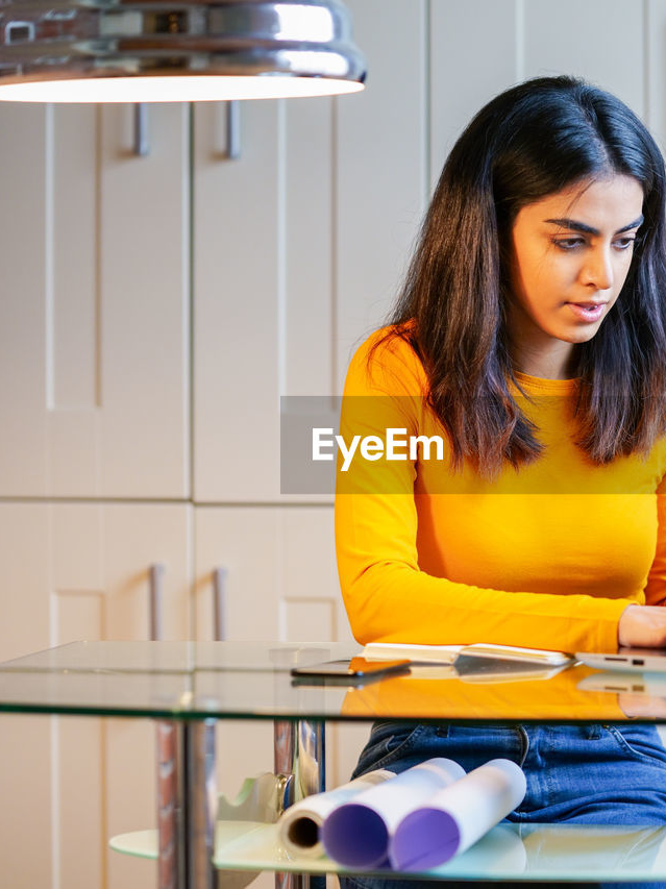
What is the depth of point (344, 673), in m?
3.070
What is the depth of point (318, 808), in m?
2.966
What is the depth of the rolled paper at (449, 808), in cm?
294.8
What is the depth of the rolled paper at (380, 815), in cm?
294.4
